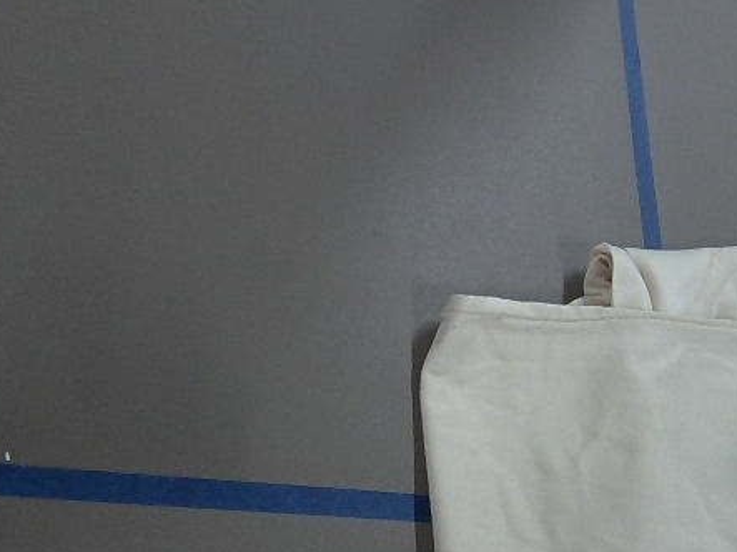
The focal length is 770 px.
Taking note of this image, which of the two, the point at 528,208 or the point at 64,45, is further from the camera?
the point at 528,208

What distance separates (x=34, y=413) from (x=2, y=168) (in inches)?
3.64

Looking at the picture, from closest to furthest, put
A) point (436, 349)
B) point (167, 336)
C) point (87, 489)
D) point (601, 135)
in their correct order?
point (87, 489), point (167, 336), point (436, 349), point (601, 135)

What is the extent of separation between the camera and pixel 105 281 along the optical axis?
0.284 m

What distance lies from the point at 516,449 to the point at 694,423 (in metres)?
0.087

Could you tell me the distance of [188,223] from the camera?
0.302 m

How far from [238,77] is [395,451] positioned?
0.557 ft

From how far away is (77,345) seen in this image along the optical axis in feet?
0.895

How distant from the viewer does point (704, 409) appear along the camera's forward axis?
0.332 metres

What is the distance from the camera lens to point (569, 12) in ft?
1.338

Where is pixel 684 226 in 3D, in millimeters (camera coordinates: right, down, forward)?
(155, -24, 376)

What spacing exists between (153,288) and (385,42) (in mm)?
161

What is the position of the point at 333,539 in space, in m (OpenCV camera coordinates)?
(-0.012, 0.093, 0.270)

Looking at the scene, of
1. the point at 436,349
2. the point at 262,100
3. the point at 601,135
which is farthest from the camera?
the point at 601,135

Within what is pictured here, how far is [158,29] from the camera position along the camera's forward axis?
1.091ft

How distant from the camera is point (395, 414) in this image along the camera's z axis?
0.968 feet

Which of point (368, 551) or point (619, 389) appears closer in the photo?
point (368, 551)

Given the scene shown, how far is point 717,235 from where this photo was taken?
14.97 inches

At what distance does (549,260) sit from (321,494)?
148 millimetres

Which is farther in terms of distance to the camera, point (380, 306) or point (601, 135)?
point (601, 135)

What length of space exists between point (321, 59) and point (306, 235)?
0.088 meters

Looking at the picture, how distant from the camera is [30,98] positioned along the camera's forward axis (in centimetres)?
30.4

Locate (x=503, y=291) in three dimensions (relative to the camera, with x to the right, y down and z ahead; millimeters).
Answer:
(58, 7, 331)
